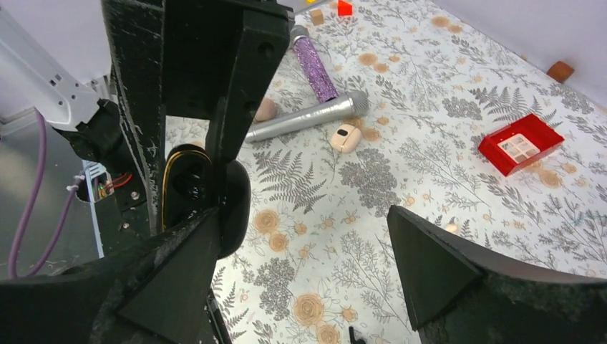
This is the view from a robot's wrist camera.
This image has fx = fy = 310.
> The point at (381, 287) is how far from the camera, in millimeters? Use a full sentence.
Along the camera's viewing axis, the point at (381, 287) is 420 mm out.
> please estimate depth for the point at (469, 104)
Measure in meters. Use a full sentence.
The camera is separated from the point at (469, 104) by 0.564 m.
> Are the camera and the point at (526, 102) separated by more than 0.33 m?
yes
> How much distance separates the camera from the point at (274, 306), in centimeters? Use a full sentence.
The estimated depth of the point at (274, 306) from the camera is 42.4 cm.
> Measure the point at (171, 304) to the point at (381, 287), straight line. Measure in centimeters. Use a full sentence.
From the point at (171, 304) to the point at (381, 287) it is 37.3 cm.
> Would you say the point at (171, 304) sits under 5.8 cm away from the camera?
no
